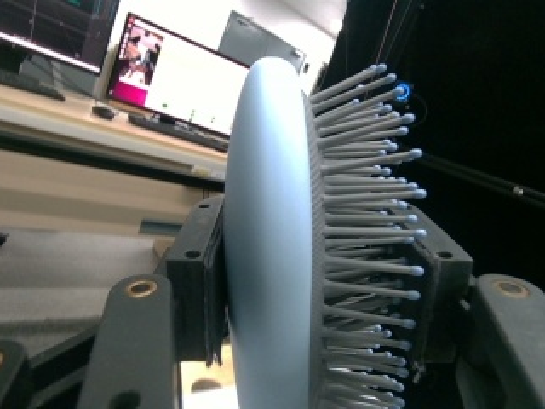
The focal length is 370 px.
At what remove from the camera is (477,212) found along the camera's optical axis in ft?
3.878

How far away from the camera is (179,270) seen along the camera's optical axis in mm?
78

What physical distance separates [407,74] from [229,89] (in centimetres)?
81.2

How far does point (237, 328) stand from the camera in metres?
0.080

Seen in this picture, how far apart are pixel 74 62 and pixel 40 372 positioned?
1700 millimetres

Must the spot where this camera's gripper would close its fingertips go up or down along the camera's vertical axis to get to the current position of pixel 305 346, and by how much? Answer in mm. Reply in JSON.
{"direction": "down", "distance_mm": 21}

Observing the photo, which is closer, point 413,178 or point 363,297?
point 363,297

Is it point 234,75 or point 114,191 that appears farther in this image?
point 234,75

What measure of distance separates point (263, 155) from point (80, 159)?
100.9 centimetres

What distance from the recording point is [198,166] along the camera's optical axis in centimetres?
142.2

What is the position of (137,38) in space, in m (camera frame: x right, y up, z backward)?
(-0.560, 0.687, -1.510)

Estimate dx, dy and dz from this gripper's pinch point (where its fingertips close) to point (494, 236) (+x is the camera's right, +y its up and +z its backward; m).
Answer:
(0.673, -0.089, -1.027)

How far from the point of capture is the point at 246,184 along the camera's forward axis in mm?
78

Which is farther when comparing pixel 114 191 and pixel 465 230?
pixel 114 191

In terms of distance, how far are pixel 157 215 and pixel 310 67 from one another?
458.0cm

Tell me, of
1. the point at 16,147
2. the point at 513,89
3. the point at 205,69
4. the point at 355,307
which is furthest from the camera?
the point at 205,69

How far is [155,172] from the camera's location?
3.548 ft

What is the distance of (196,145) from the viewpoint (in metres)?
1.594

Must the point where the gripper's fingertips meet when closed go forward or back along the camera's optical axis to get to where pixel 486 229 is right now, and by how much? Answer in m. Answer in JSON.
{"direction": "forward", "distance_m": 1.049}

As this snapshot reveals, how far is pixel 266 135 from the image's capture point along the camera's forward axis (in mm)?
78

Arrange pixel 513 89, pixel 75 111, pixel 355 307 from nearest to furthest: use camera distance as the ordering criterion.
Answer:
pixel 355 307, pixel 513 89, pixel 75 111

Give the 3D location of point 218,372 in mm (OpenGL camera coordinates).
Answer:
(-75, -235, -514)

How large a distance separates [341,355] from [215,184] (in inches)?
45.30

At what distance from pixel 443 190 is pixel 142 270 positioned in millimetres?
1481

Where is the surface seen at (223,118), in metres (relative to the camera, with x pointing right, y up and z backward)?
(-0.241, 0.426, -1.824)

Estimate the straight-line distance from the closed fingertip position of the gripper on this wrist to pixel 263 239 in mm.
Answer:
40

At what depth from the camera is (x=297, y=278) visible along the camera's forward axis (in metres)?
0.074
